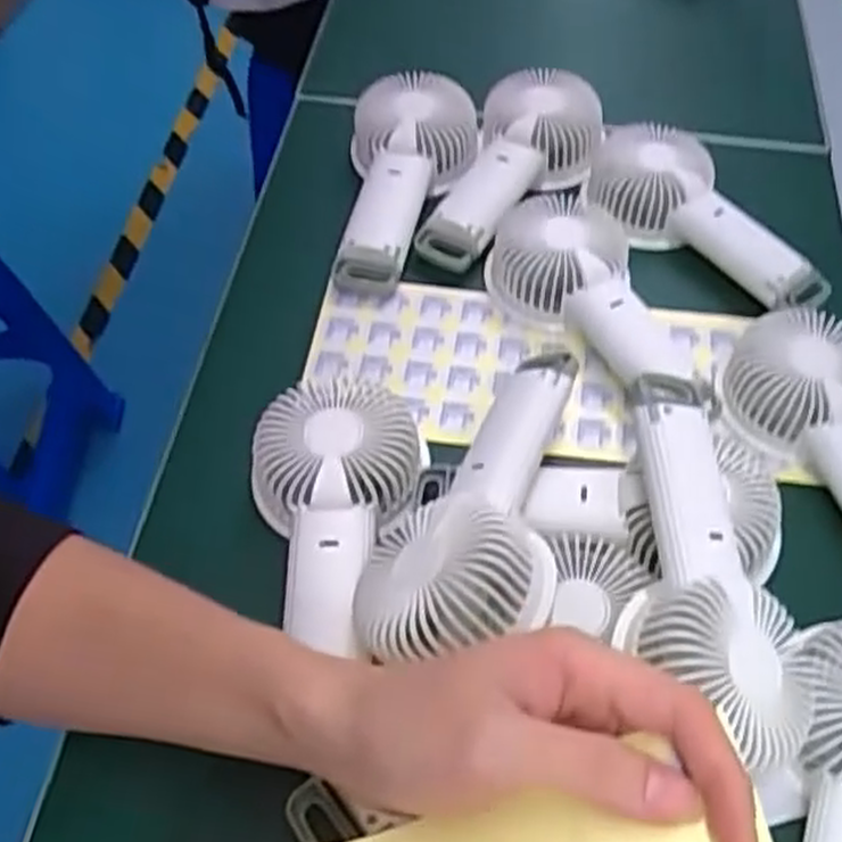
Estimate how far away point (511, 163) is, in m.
0.582
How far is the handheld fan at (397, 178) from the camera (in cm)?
59.0
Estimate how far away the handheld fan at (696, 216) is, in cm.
59.3
